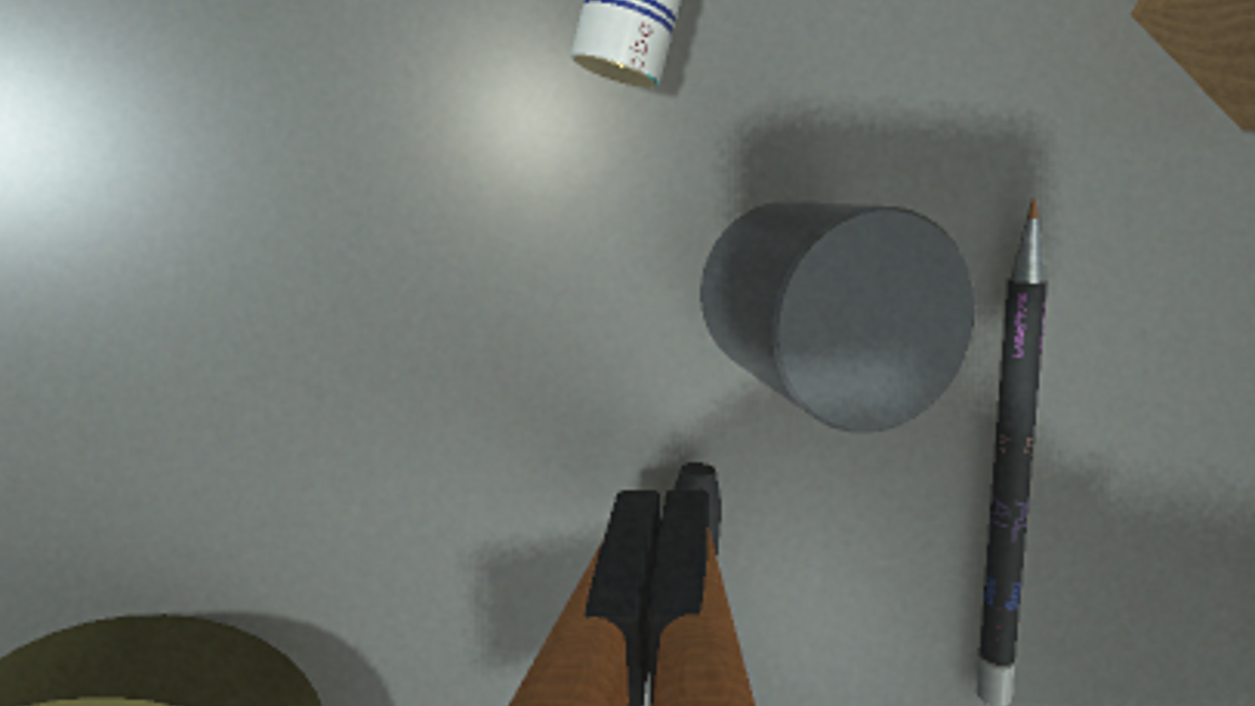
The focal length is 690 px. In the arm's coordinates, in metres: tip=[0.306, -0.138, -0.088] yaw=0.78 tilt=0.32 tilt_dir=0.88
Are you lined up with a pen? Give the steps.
Pen: pixel (1012, 467)
Spot straight below the gripper: (649, 500)
Gap right in the image ≈ 0.079 m
Gap up in the image ≈ -0.002 m
Image right, in the arm's axes = (cos(yaw), sin(yaw)) = (cos(0.78), sin(0.78)) = (0.711, 0.703)
Image up, in the arm's axes = (-sin(yaw), cos(yaw)) = (-0.703, 0.711)
Move = gap right × image right + gap up × image up = 0.079 × (0.711, 0.703) + (-0.002) × (-0.703, 0.711) = (0.058, 0.054) m
Target = tip + move = (0.306, -0.138) + (0.058, 0.054) = (0.364, -0.084) m
Distance to move = √(0.058² + 0.054²) = 0.079 m
Lined up (within 0.02 m)? 0.079 ≥ 0.02, so no
